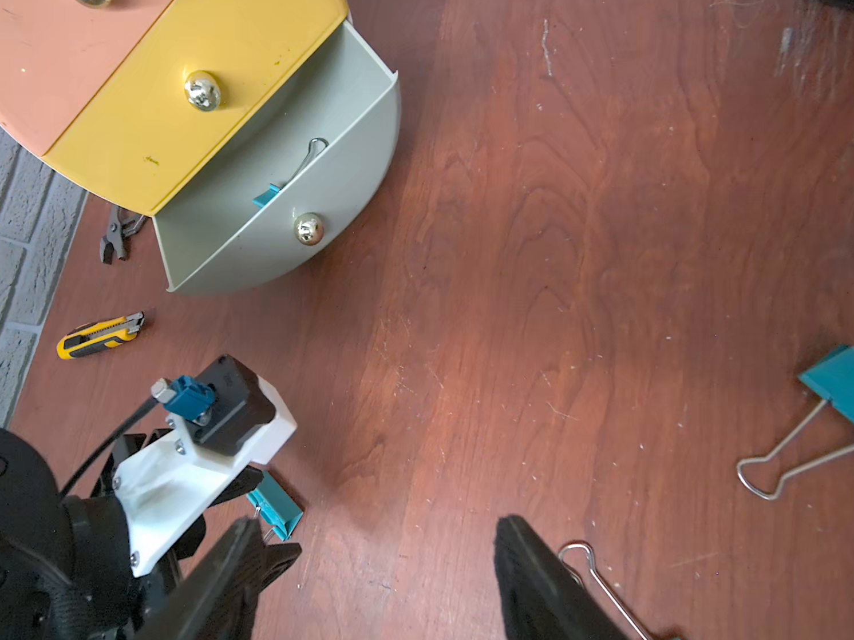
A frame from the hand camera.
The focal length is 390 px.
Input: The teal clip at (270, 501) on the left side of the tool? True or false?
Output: true
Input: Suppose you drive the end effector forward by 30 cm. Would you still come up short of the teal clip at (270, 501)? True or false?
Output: false
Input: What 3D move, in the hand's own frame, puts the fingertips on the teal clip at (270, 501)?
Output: 9.1 cm left, 16.8 cm down, 15.3 cm forward
